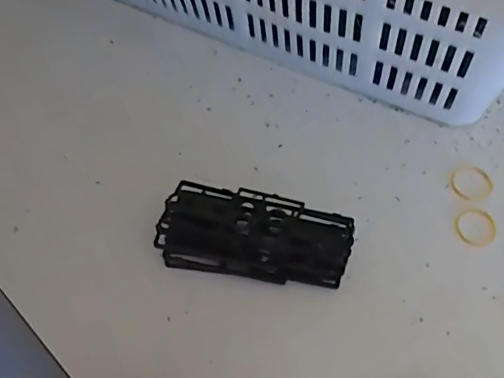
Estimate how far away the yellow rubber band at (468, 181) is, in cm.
38.9
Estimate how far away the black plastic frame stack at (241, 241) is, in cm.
35.4
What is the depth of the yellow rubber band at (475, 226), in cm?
37.0
